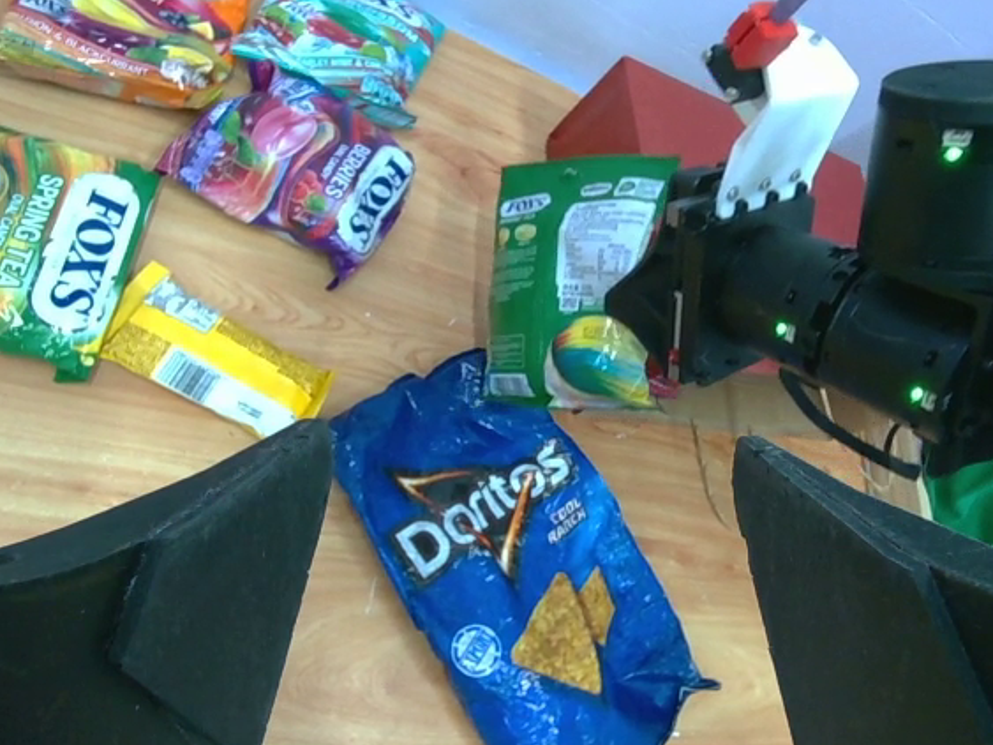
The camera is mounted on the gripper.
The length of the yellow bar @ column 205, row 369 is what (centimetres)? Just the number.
12.4
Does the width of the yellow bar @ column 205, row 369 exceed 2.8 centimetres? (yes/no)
Yes.
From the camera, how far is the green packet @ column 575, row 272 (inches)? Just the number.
16.6
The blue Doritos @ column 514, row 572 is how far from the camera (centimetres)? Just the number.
43.4
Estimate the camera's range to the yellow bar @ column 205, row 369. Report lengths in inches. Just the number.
15.3
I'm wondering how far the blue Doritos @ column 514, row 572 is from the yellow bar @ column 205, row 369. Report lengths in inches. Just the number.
8.7
